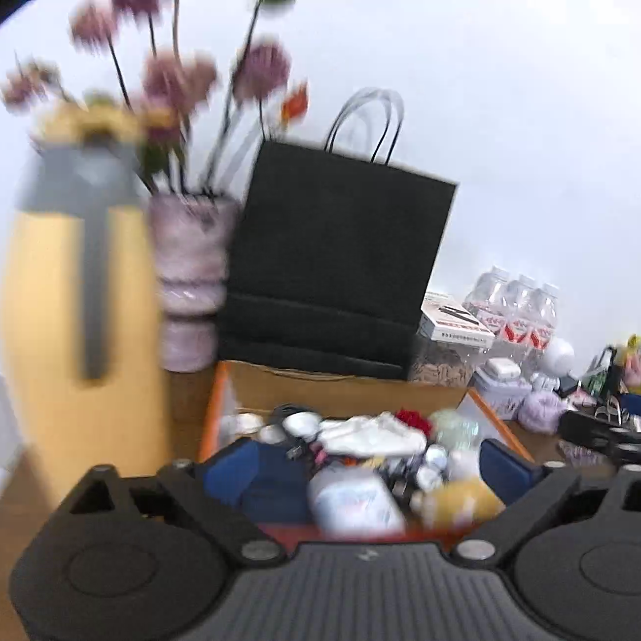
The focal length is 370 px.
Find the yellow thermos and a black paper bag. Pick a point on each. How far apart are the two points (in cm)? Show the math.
Yellow thermos: at (78, 316), depth: about 14.3 cm
Black paper bag: at (339, 267), depth: about 44.8 cm
Gap across the image: about 14.2 cm
Depth gap = 44.8 - 14.3 = 30.5 cm
Total distance = sqrt(gap across the image^2 + depth gap^2) = sqrt(14.2^2 + 30.5^2) = 33.6 cm
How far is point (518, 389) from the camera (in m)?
0.565
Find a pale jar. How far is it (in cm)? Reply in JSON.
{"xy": [354, 503], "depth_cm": 29.5}
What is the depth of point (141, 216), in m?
0.201
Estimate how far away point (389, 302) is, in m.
0.478
